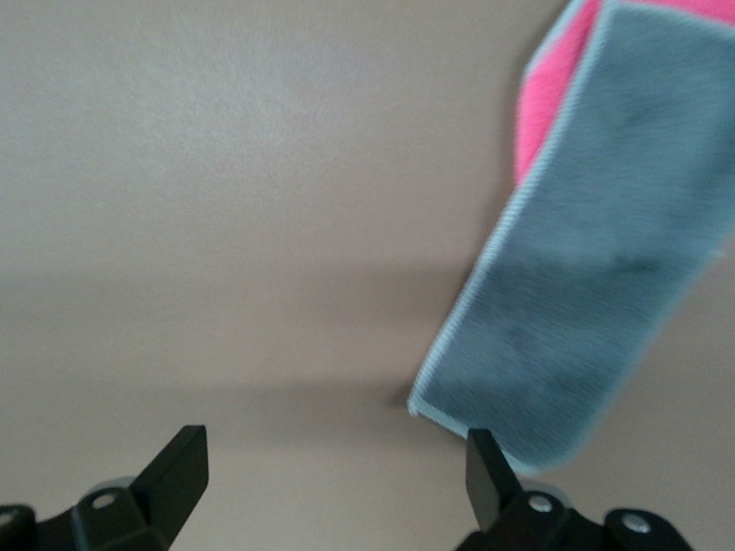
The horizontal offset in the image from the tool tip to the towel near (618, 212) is 5.2 inches to the right.
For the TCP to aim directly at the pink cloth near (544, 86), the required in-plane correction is 3.7 inches to the right and 5.7 inches up.
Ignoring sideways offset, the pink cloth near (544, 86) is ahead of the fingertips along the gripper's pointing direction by 2.4 inches.
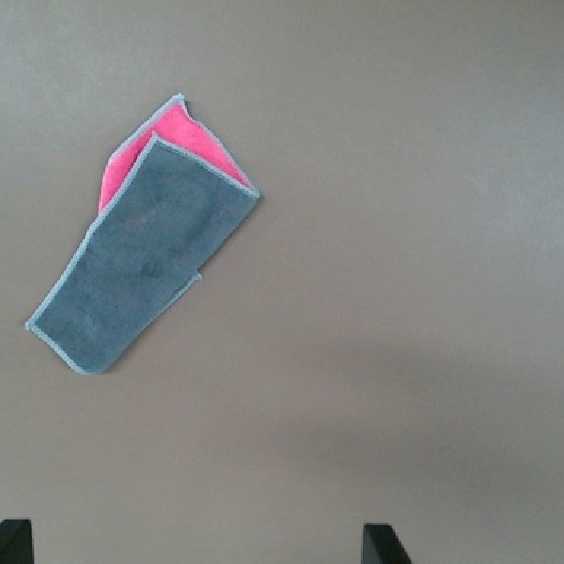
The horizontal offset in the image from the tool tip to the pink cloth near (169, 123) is 1.9 inches to the left.
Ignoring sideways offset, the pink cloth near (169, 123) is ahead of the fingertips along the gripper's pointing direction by 14.7 inches.
